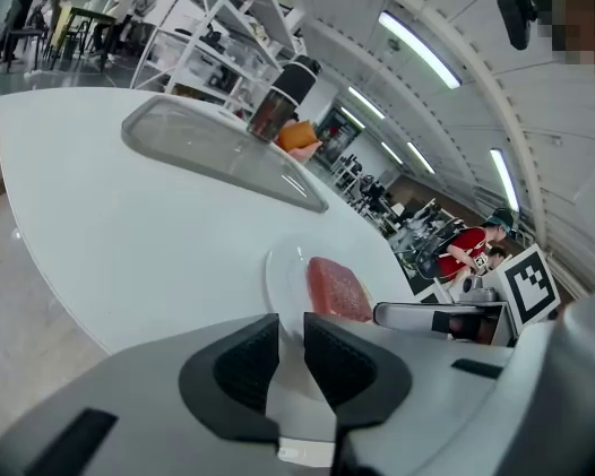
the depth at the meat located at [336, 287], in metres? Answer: I'd estimate 0.155 m.
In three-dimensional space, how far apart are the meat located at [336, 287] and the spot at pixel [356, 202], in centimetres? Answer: Close to 317.0 cm.
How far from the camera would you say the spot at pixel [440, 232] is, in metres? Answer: Somewhere near 1.110 m.
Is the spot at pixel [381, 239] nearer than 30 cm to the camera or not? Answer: no
